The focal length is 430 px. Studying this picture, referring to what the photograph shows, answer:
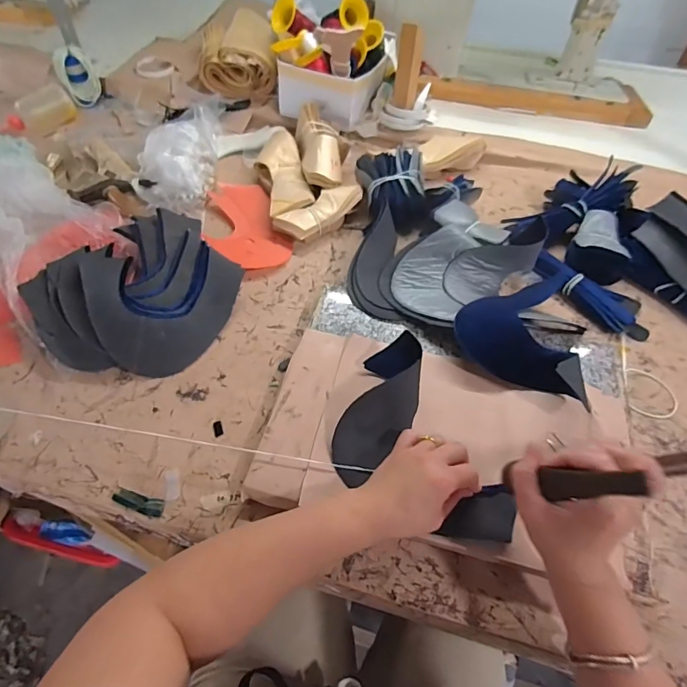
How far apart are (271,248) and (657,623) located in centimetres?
63.0

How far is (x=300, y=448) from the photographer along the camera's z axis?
0.463 m

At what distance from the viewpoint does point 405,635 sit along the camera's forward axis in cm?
55.8

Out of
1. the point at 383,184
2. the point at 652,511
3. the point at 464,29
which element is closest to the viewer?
the point at 652,511

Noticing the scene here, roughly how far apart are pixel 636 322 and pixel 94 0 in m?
1.524

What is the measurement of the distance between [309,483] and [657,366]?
1.564ft

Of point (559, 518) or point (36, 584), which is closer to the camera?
point (559, 518)

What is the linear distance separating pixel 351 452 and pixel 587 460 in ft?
0.730

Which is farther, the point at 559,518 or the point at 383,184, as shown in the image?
the point at 383,184

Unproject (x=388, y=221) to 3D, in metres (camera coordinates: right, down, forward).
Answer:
(0.066, -0.179, 0.637)

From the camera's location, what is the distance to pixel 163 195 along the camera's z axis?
0.700m

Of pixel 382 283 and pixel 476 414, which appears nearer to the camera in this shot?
pixel 476 414

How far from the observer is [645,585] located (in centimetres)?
39.7

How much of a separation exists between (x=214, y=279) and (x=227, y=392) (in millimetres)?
164

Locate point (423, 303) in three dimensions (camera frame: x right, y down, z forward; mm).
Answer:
(106, -53, 573)

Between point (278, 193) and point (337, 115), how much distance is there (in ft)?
0.801

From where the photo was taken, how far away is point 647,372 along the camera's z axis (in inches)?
22.03

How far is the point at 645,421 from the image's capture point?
1.711ft

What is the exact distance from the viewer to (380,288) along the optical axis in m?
0.597

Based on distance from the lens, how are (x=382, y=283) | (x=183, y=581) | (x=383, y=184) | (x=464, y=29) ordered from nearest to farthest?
(x=183, y=581) → (x=382, y=283) → (x=383, y=184) → (x=464, y=29)

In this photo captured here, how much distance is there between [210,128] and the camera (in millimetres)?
755

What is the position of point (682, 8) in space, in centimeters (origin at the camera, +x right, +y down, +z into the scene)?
(136.9, -134.9, 174.5)

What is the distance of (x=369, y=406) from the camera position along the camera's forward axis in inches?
18.36
